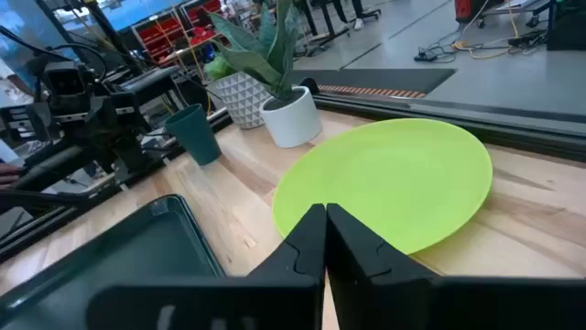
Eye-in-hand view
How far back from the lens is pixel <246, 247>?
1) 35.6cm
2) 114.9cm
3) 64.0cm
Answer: 1
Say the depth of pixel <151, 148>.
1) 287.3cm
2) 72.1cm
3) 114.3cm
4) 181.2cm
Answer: 2
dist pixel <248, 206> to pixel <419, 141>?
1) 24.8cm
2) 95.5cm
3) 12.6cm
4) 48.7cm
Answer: 1
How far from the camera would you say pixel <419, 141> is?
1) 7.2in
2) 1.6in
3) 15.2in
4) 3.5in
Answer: 3
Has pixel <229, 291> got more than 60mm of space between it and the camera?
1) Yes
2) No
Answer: 2
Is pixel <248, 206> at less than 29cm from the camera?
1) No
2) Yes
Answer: 1
